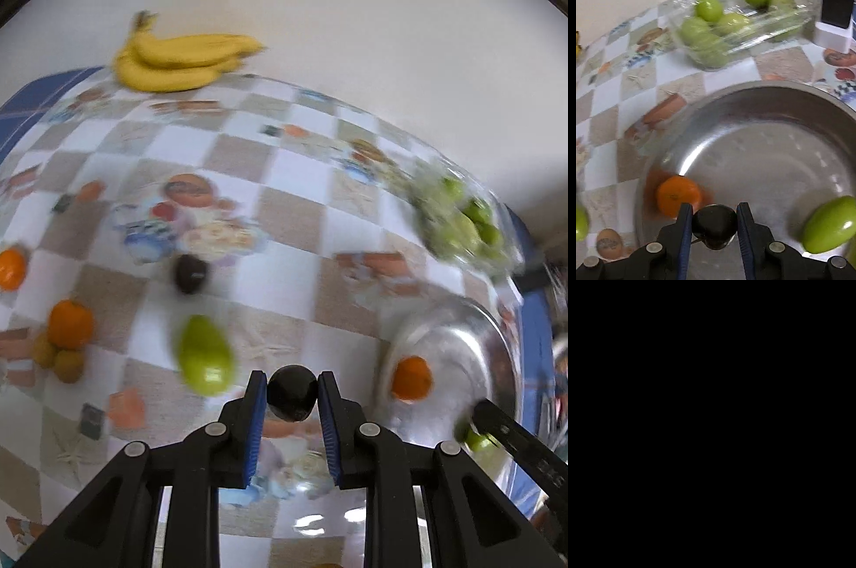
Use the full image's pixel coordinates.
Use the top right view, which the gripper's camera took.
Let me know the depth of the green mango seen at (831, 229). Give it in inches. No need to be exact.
5 in
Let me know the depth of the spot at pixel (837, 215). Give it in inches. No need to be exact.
5 in
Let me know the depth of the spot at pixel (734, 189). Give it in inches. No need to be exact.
7 in
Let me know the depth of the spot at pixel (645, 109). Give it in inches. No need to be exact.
10 in
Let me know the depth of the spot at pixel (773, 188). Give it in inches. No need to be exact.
7 in
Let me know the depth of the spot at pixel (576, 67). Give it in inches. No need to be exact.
15 in
